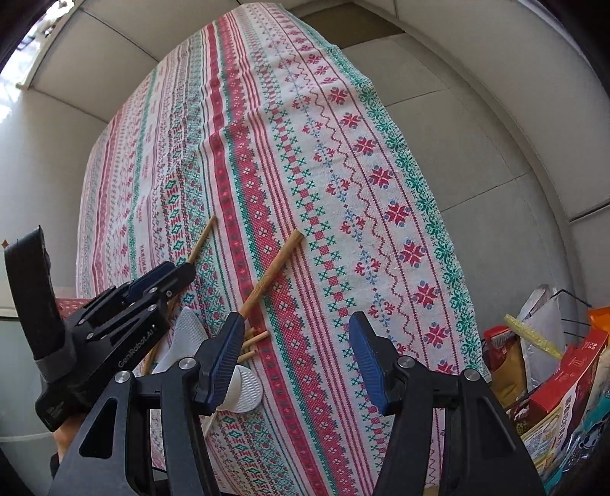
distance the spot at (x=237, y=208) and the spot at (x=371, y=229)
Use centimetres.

11.1 centimetres.

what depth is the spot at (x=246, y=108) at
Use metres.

0.206 metres.

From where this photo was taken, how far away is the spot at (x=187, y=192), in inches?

8.6 inches.

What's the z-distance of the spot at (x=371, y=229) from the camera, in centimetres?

15.2 centimetres.

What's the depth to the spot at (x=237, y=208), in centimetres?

19.2 centimetres.

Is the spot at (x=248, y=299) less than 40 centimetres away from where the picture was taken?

Yep.

